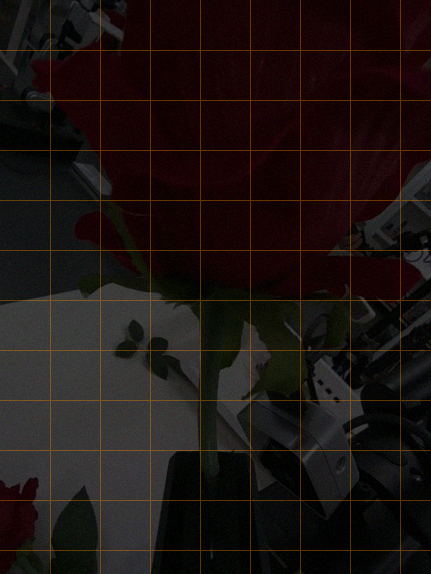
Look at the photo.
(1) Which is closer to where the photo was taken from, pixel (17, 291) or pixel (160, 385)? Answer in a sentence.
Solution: That's pixel (160, 385).
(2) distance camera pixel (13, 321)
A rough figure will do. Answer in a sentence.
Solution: Its depth is about 20 inches.
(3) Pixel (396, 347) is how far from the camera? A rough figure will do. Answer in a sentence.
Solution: Its depth is about 40 inches.
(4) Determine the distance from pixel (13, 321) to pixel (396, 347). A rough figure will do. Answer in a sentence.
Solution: I'd say 38 inches.
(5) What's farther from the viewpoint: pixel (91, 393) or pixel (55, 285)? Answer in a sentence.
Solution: The more distant is pixel (55, 285).
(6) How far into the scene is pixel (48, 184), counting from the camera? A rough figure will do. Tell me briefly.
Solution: Estimated at 90 inches.
